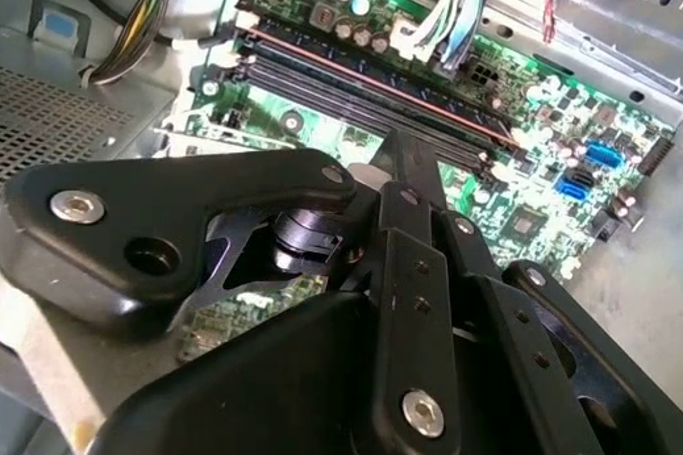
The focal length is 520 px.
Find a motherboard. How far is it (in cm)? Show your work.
Pixel: (545, 158)
Opposite edges: (233, 45), (634, 196)
Size in pixels = √((634 - 233)² + (196 - 45)²) = 428 px
Physical size ≈ 23.0 cm
Distance = focal length × physical size / size in pixels = 520 × 23.0 / 428 = 27.9 cm
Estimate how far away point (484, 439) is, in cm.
7.1
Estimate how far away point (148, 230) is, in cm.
7.2
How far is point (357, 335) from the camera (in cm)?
7.9
